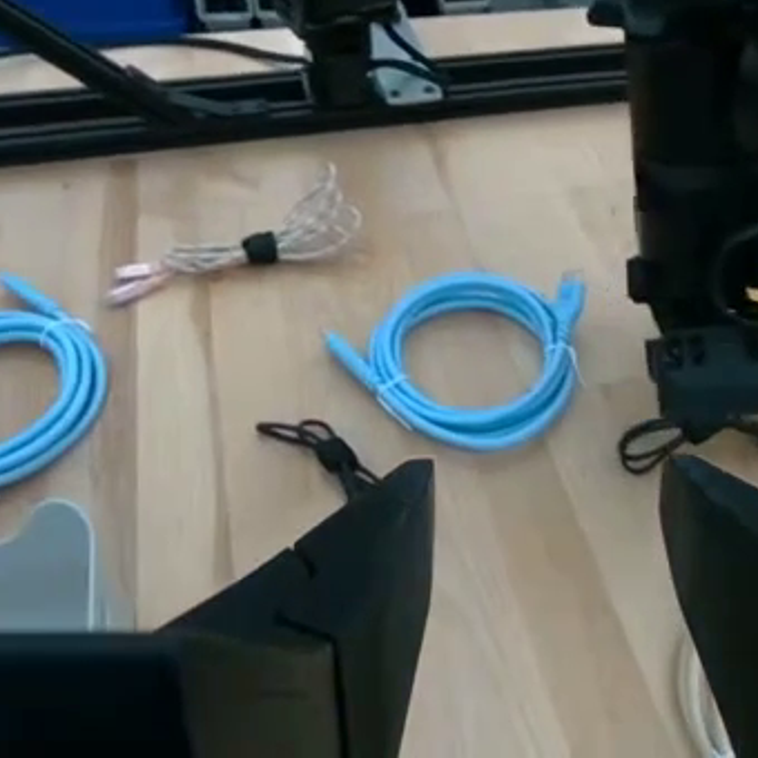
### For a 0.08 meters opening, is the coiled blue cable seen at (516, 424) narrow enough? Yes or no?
No

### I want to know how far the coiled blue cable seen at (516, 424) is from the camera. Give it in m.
0.430

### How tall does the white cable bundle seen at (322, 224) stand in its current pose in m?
0.018

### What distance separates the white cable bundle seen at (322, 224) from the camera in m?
0.536

